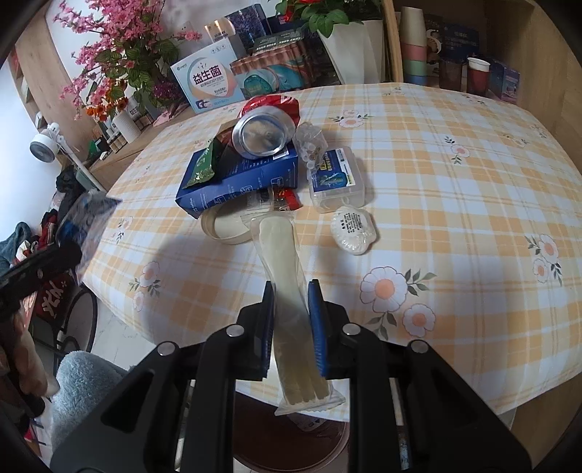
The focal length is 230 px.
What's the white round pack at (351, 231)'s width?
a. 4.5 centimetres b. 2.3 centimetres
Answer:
a
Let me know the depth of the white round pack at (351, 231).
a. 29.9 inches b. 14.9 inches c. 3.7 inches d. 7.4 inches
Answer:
d
